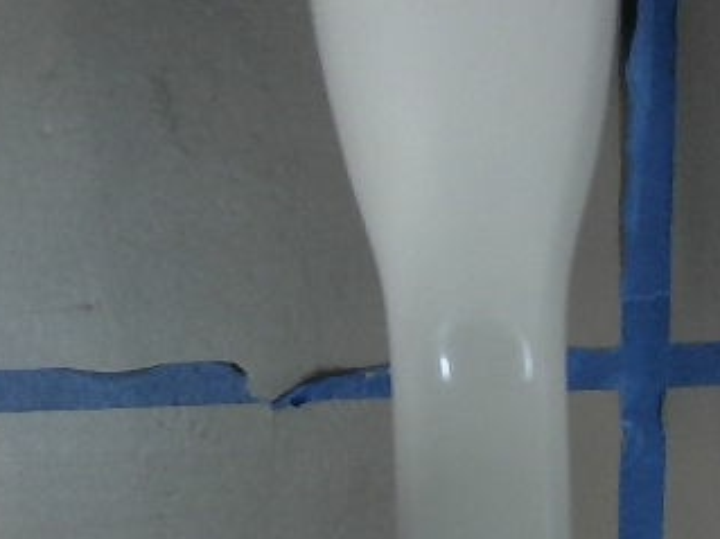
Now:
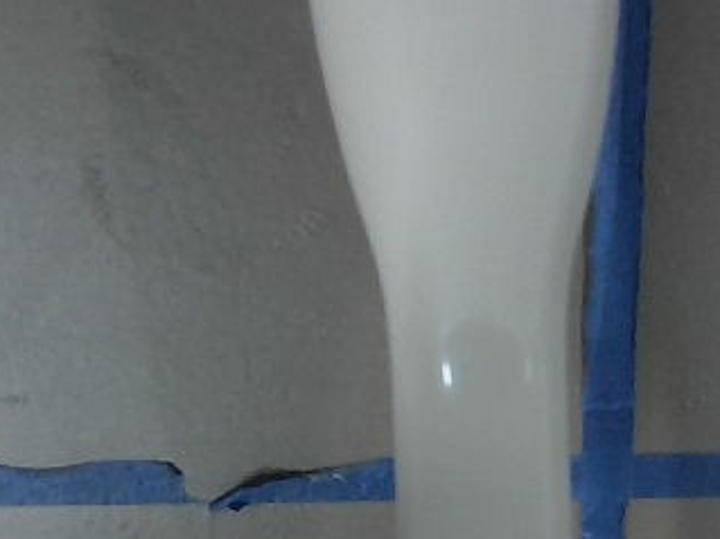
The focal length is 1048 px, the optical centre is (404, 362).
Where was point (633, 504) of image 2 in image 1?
[670, 392]
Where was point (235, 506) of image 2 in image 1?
[296, 403]
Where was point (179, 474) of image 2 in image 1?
[243, 374]
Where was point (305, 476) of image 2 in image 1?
[361, 373]
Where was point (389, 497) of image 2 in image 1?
hidden
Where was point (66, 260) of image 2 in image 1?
[136, 170]
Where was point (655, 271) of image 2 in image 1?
[689, 165]
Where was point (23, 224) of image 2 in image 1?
[96, 137]
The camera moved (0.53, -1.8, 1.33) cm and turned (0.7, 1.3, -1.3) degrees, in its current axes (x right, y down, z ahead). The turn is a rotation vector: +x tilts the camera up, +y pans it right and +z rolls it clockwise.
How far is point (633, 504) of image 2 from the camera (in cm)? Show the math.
In image 1: (670, 392)
Lens distortion: small
With the camera's turn undone = (670, 392) rotated by (-0.7, -1.3, 1.3) degrees = (644, 410)
Parallax in y = 410 − 504 = -94 px
Pixels from centre = 410 − 362 = 48 px
Depth = (focal length × move down − pixels from centre × move ahead) ÷ parallax = (1048 × (-1.8) − 48 × 1.33) ÷ (-94) = (-1886.4 − 63.84) ÷ (-94) = -1950.24 ÷ (-94) = 20.7 cm
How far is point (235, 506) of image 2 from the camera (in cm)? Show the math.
In image 1: (296, 403)
Lens distortion: small
With the camera's turn undone = (296, 403) rotated by (-0.7, -1.3, 1.3) degrees = (271, 413)
Parallax in y = 413 − 506 = -93 px
Pixels from centre = 413 − 362 = 51 px
Depth = (focal length × move down − pixels from centre × move ahead) ÷ parallax = (1048 × (-1.8) − 51 × 1.33) ÷ (-93) = (-1886.4 − 67.83) ÷ (-93) = -1954.23 ÷ (-93) = 21.0 cm
